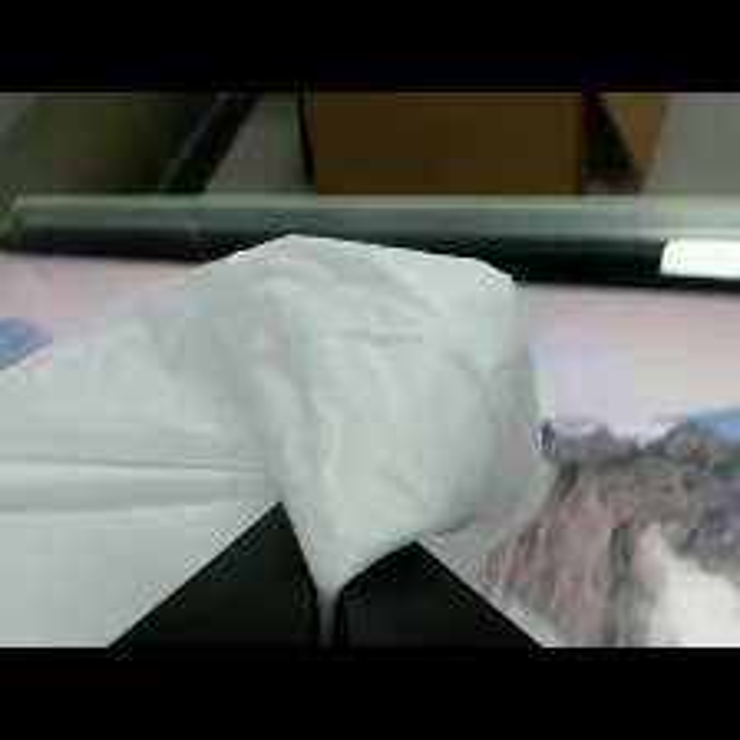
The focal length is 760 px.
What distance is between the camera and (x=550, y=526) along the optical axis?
0.659 metres

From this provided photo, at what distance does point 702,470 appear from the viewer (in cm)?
64.3

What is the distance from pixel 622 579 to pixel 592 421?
0.163m

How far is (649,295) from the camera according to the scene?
31.20 inches

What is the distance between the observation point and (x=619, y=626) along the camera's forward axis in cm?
59.1

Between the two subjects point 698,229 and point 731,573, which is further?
point 698,229

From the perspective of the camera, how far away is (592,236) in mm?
854

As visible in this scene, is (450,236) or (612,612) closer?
(612,612)

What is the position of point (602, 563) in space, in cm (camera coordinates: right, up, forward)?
(23.2, -12.6, 62.4)

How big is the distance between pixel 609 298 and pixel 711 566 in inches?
12.55

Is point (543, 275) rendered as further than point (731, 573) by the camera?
Yes

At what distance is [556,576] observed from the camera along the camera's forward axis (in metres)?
0.630

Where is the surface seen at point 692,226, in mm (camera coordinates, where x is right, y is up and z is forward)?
(399, 198, 818)

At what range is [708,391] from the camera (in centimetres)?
69.7

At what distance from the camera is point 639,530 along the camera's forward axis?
63.0 centimetres

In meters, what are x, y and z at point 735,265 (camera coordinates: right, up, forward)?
(0.422, 0.147, 0.776)

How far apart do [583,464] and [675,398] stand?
0.112 metres

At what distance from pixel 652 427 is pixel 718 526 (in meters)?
0.112

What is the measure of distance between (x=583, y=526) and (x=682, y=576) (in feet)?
0.276

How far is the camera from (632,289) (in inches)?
31.66

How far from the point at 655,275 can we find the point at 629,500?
0.285 m
